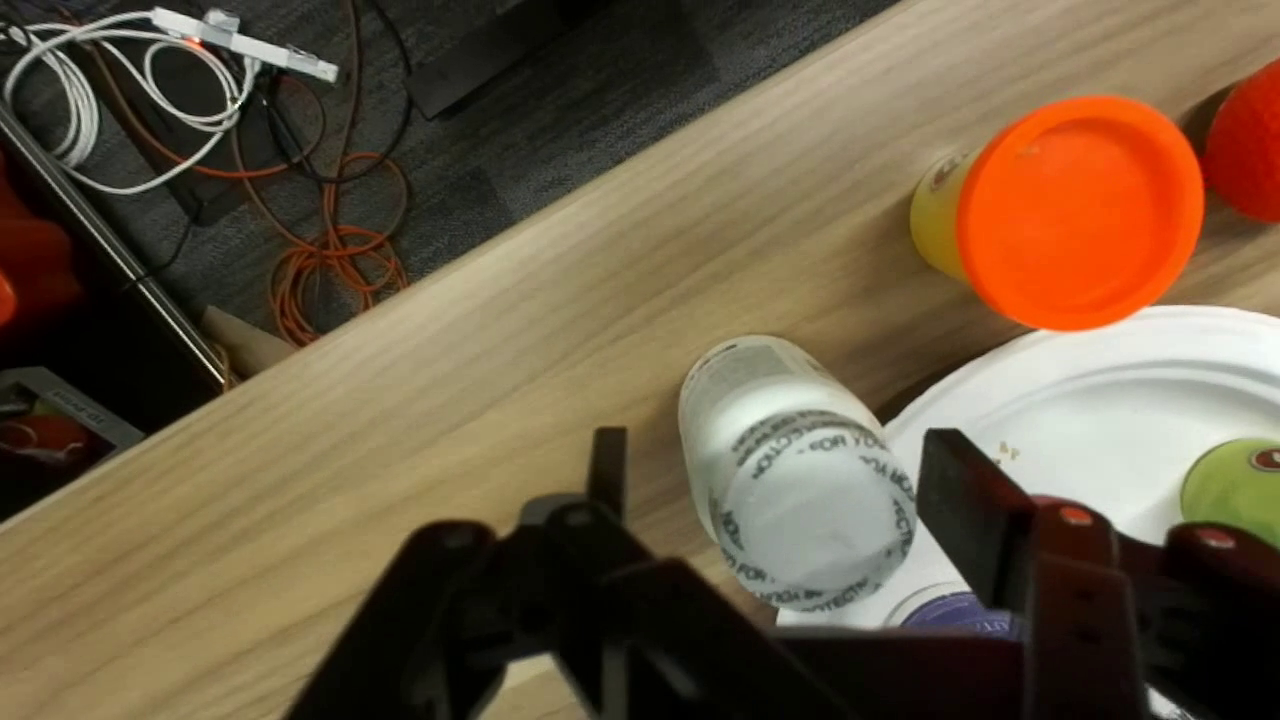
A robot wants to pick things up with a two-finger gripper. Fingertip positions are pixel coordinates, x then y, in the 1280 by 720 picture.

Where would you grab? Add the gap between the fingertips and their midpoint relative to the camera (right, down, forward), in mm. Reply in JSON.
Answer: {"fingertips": [[996, 356], [1036, 64]], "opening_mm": 73, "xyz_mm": [95, -38, 188]}

